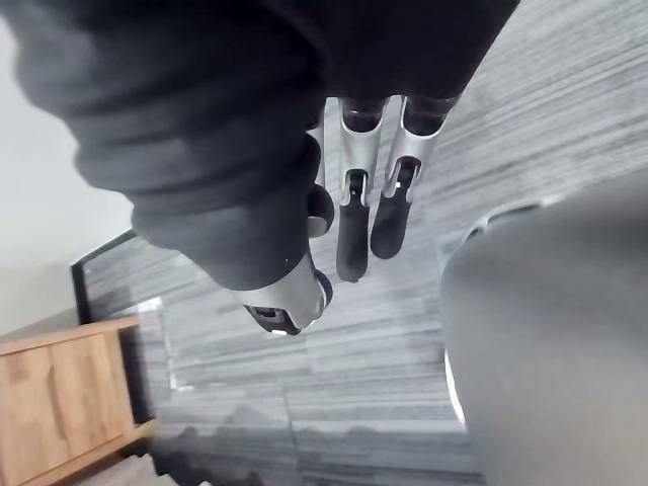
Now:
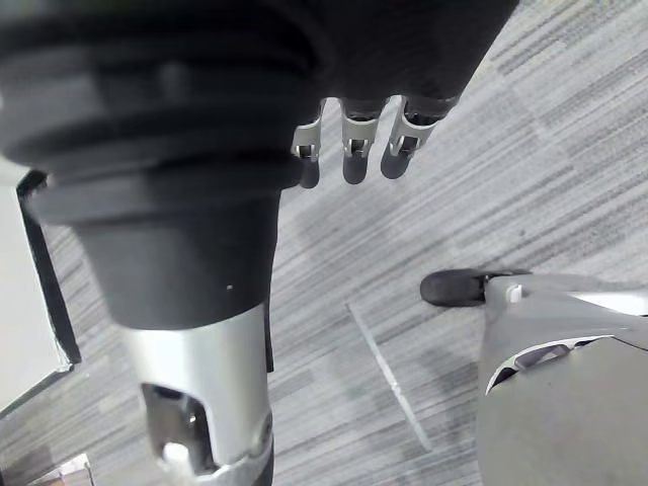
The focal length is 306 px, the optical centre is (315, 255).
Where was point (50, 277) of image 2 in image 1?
hidden
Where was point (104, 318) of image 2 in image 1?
hidden
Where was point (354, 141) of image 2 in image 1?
moved
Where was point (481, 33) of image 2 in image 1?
on the gripper
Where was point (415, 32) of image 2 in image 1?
on the gripper
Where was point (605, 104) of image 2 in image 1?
out of view
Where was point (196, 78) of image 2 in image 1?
on the gripper
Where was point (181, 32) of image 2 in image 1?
on the gripper
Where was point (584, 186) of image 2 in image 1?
out of view
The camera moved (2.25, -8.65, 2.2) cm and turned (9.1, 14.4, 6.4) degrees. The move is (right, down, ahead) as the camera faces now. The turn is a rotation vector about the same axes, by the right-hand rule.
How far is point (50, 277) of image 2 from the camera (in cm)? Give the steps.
Same point in image 1: hidden, so can't triangulate
Depth ≈ 101.0 cm
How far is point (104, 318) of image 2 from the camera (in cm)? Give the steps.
Same point in image 1: hidden, so can't triangulate
Depth ≈ 93.2 cm
